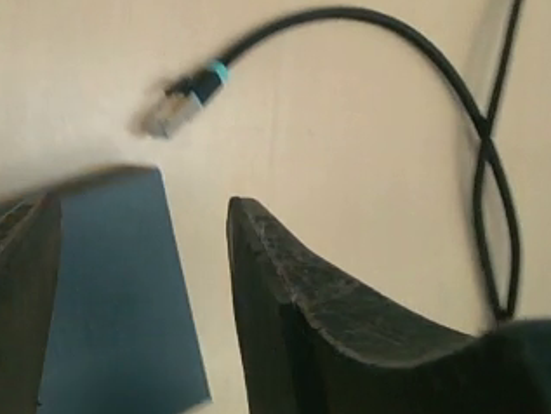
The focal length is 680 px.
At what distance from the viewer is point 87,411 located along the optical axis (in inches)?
9.77

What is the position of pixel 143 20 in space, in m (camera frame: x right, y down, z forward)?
(-0.055, -0.078, 0.274)

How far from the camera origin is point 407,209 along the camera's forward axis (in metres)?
0.388

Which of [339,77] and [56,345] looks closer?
[56,345]

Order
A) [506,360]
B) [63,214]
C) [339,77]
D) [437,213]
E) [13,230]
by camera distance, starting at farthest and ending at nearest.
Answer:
[437,213]
[339,77]
[63,214]
[13,230]
[506,360]

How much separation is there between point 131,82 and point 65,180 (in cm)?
4.9

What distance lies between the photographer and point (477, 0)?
0.413 metres

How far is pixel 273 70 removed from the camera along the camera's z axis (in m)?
0.321

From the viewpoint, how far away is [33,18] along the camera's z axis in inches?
9.59

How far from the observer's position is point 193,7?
0.289 m

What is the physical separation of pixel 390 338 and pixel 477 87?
1.209 feet

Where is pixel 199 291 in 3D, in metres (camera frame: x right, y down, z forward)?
(-0.035, 0.037, 0.305)

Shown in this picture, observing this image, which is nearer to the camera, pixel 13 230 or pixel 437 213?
pixel 13 230

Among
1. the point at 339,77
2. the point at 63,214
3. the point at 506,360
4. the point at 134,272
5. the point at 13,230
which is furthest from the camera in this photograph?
the point at 339,77

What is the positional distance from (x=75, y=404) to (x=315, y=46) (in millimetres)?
198

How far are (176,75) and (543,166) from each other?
11.08 inches

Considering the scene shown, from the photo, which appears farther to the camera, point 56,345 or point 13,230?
point 56,345

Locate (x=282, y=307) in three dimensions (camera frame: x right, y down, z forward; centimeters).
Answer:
(0.1, 1.2, 8.8)

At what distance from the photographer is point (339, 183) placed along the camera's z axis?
13.93 inches

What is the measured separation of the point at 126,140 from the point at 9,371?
0.179 meters

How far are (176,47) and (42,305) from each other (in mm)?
179

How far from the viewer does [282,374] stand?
0.283 feet

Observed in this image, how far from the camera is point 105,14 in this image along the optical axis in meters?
0.262
